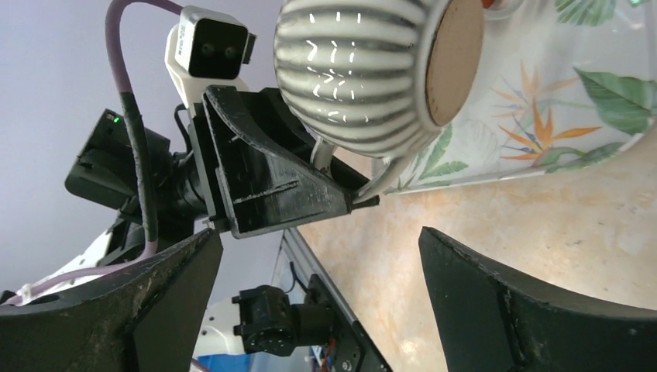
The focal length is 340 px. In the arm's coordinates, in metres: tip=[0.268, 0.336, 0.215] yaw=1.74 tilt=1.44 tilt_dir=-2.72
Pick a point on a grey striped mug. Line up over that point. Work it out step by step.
Grey striped mug: pixel (377, 57)
Going straight down, the gripper lands at: (576, 270)
Offset right in the image ~ 0.054 m (as if seen from straight overhead; perspective puts the point's pixel left of the landing spot)
Offset up in the image ~ 0.055 m
Image right, in the arm's axes = (cos(yaw), sin(yaw)) = (cos(1.74), sin(1.74)) = (-0.168, 0.986)
Image up, in the arm's axes = (-sin(yaw), cos(yaw)) = (-0.986, -0.168)
Move = offset right * image right + offset up * image up = 0.054 * (-0.168, 0.986) + 0.055 * (-0.986, -0.168) = (-0.063, 0.044) m
Target = tip + move = (0.268, 0.336) + (-0.063, 0.044) = (0.205, 0.380) m
Length of the move = sqrt((-0.063)**2 + 0.044**2) = 0.077 m
Lined up to begin with (within 0.02 m)? 0.077 >= 0.02, so no
